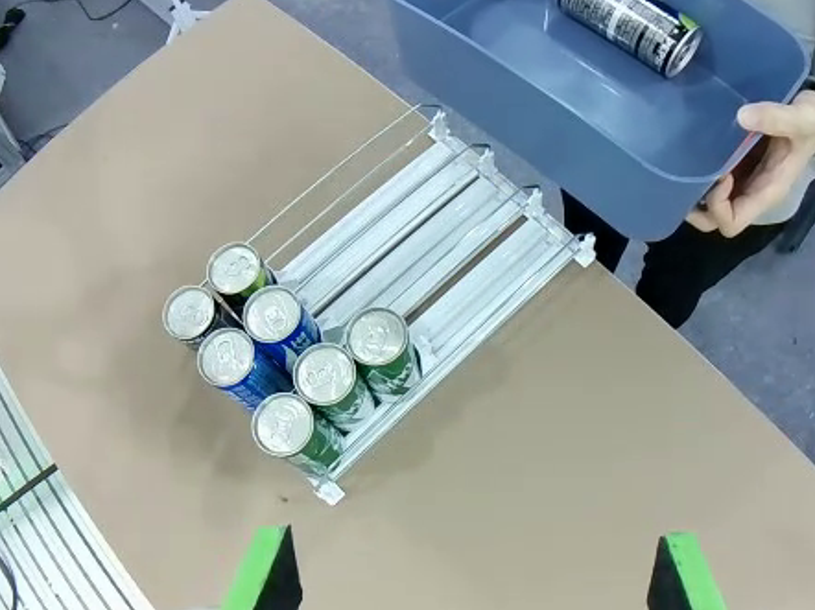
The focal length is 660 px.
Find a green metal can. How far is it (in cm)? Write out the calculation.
Position in the image: (327, 380)
Edge pixels: (315, 406), (355, 366)
Span in pixels = sqrt((355 - 315)**2 + (406 - 366)**2) = 57 px
Actual span ~ 4.6 cm
Distance from the camera = focal length * actual span / span in pixels = 660 * 4.6 / 57 = 53.3 cm
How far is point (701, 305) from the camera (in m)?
1.637
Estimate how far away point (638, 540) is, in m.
0.617
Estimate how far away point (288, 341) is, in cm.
54.6
